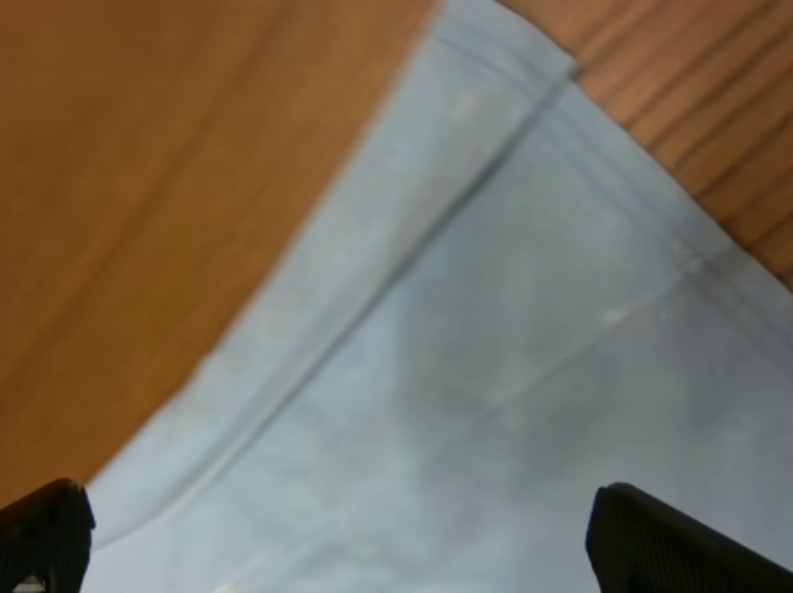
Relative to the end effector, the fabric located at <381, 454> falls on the right.
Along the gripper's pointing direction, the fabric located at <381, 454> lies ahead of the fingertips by 10.2 centimeters.
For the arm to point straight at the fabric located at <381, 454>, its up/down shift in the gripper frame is 7.1 centimeters down.
